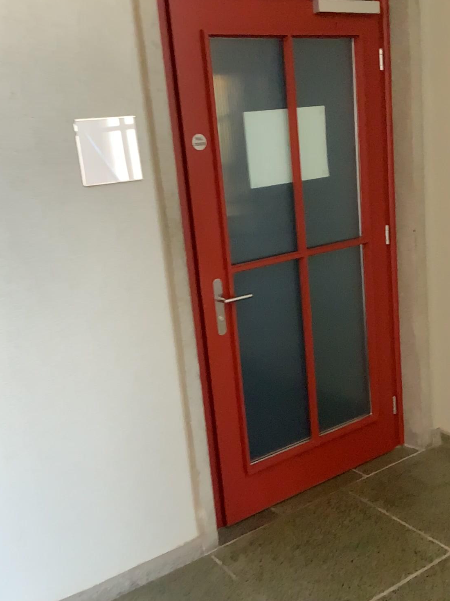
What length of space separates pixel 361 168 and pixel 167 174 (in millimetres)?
1049

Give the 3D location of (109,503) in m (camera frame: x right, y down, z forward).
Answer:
(-0.42, 0.74, 2.43)

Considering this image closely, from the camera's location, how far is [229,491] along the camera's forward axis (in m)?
2.77

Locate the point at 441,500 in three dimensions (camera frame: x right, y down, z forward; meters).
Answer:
(0.94, 0.86, 2.82)

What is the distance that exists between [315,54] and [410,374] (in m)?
1.61

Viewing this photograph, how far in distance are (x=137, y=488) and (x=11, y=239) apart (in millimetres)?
1035

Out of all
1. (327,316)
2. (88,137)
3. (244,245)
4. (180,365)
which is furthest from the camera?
(327,316)

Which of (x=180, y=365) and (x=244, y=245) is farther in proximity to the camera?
(x=244, y=245)

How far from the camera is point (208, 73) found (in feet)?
7.99

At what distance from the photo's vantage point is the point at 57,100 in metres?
2.11

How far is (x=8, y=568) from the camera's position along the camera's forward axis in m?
2.25

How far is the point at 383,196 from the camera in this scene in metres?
3.05

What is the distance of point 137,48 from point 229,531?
75.7 inches

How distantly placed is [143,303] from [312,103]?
1.12 m

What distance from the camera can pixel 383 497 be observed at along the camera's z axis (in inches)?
114

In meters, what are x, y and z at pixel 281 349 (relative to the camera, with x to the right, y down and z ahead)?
(0.25, 0.22, 2.86)

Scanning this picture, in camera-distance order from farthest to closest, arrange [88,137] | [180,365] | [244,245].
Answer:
[244,245] → [180,365] → [88,137]

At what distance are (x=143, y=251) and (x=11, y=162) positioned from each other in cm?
54

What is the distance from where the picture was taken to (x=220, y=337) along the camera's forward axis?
2644 millimetres

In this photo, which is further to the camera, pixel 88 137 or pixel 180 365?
pixel 180 365

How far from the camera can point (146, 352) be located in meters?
2.42

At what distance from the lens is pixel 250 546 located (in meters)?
2.66
